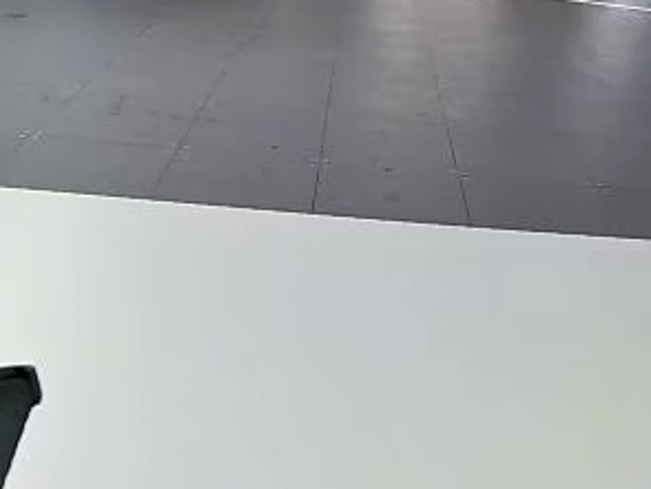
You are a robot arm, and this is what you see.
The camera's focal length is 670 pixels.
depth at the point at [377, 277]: 409 millimetres
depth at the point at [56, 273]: 395 millimetres
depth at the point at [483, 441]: 300 millimetres
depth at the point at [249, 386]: 324 millimetres
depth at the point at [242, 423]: 303 millimetres
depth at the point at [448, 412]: 315 millimetres
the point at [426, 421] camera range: 308 millimetres
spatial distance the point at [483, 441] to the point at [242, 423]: 112 millimetres
